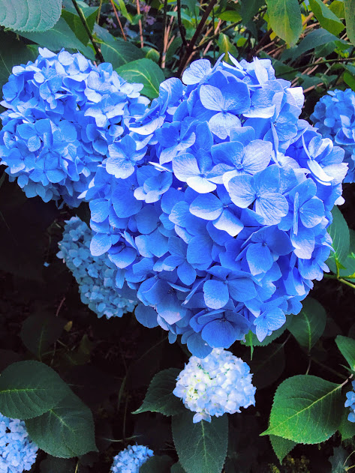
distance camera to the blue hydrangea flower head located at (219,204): 0.448 metres
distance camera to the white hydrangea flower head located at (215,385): 0.607 metres
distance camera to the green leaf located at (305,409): 0.640 metres
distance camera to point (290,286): 0.470 metres
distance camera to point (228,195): 0.449 metres
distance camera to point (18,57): 0.614 metres
